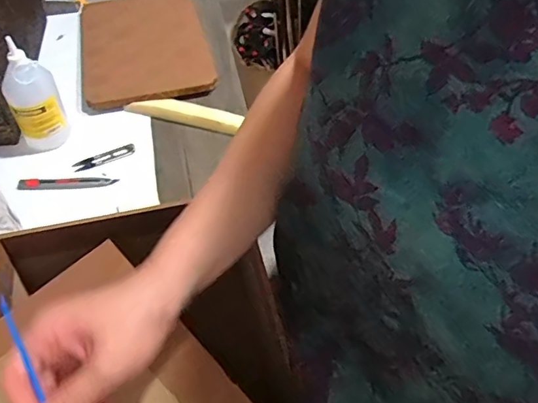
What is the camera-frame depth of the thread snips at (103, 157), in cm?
82.2
